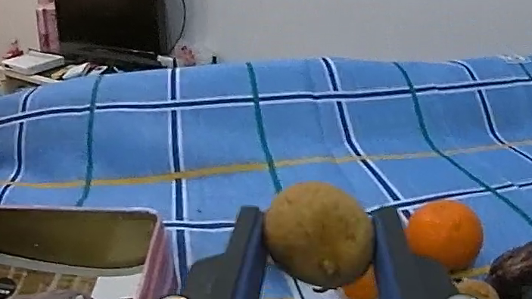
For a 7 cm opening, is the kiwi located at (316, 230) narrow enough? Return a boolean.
true

